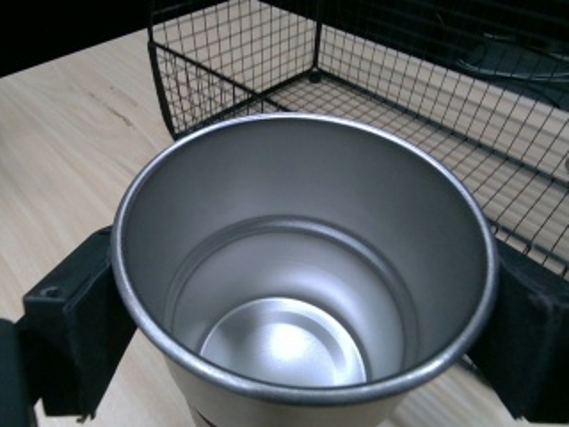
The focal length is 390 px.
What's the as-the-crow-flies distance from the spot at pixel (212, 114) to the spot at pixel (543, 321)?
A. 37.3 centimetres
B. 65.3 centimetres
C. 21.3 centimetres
A
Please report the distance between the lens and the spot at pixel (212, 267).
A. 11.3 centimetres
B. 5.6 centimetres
A
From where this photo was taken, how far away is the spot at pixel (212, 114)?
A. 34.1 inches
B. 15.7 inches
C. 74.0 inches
B
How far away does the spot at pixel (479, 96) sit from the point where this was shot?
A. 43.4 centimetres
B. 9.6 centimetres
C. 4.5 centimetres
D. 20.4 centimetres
A
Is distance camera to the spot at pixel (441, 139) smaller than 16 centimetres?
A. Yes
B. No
B
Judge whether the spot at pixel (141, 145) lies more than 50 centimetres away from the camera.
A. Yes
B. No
B
